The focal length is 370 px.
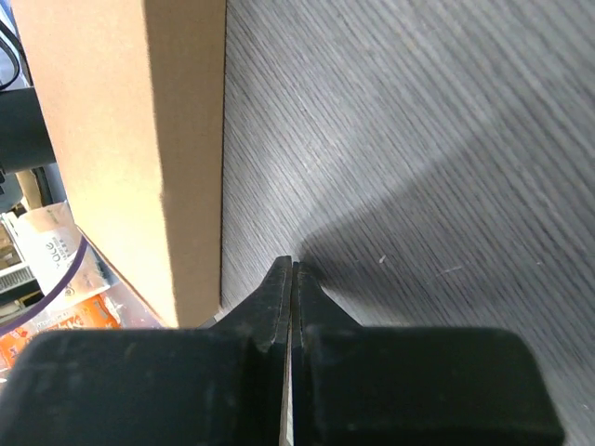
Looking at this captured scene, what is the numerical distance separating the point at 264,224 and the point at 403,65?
3.62 inches

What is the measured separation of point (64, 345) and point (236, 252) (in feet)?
0.521

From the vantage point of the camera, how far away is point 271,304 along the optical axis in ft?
0.305

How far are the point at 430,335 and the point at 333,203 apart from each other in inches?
3.56

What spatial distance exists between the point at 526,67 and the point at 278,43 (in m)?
0.071

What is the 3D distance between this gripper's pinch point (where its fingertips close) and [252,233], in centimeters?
3.2

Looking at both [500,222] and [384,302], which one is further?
[384,302]

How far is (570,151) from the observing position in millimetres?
69

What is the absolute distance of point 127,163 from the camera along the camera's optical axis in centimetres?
15.7

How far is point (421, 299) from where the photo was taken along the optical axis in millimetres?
110

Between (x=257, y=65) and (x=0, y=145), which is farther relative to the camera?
(x=0, y=145)

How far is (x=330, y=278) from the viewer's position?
140 millimetres

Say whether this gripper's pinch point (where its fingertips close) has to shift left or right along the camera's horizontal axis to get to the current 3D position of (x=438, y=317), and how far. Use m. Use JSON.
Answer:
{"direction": "right", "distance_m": 0.044}

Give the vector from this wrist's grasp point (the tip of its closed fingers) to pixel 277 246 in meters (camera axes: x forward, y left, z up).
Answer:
(0.010, 0.007, 0.007)

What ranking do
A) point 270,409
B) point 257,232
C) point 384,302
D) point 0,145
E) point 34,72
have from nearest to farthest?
point 270,409
point 384,302
point 257,232
point 34,72
point 0,145

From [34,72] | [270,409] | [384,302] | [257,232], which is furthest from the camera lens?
[34,72]

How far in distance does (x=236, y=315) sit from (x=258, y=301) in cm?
1.0

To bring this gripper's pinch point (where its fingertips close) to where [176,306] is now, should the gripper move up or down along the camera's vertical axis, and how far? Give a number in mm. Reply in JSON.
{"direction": "down", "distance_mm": 27}

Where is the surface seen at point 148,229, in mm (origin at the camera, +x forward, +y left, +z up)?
(172, 72, -4)

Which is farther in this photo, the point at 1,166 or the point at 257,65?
the point at 1,166

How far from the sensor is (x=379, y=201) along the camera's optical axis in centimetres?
10.8

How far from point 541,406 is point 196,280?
18.4 centimetres

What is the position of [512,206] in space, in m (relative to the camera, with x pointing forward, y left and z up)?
(0.080, -0.047, 0.004)

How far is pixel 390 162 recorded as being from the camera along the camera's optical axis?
0.099 metres

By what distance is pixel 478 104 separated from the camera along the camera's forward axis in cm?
7.7

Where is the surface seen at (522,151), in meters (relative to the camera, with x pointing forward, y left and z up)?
(0.075, -0.046, 0.015)

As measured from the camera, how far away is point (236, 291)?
211 millimetres
